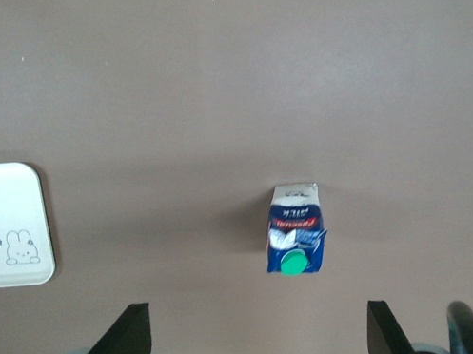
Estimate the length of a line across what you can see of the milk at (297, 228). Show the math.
Real size ≈ 7.1 cm
Opposite edges: (267, 228), (325, 228)
Size in the image = 325 - 267 = 58 px
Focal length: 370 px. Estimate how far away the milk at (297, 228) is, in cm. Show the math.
Distance = focal length × real size / size in the image = 370 × 7.1 / 58 = 45.3 cm
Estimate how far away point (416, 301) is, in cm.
68.0
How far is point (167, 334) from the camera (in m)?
0.684
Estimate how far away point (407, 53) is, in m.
0.597
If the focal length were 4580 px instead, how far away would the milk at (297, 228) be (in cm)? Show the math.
Distance = focal length × real size / size in the image = 4580 × 7.1 / 58 = 560.7 cm
